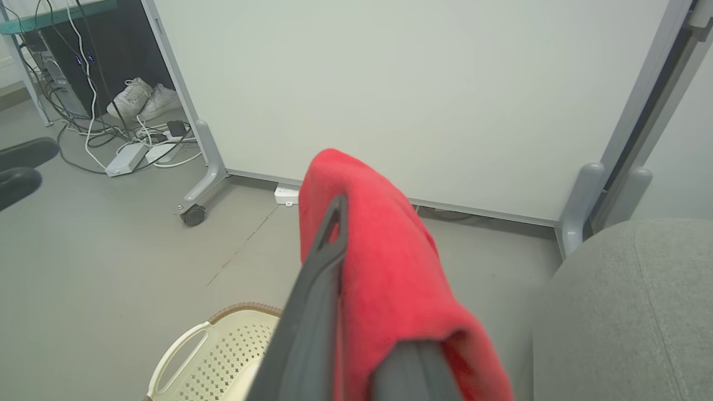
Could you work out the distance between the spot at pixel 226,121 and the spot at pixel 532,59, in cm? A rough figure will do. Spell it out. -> seventy-three centimetres
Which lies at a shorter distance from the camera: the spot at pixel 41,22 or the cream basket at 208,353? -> the cream basket at 208,353
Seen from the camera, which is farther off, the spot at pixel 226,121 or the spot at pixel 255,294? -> the spot at pixel 226,121
